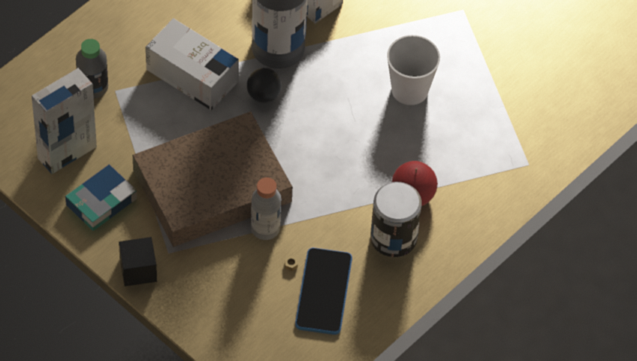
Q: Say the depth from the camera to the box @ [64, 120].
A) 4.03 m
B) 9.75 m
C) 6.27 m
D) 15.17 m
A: A) 4.03 m
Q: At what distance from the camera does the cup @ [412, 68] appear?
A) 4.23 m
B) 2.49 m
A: A) 4.23 m
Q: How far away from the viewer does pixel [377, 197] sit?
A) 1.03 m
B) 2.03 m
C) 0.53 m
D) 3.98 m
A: D) 3.98 m
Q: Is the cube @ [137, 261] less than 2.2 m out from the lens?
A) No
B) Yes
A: A) No
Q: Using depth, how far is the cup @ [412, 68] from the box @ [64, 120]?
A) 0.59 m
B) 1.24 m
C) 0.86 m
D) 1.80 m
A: A) 0.59 m
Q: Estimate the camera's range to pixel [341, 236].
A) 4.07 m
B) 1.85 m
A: A) 4.07 m
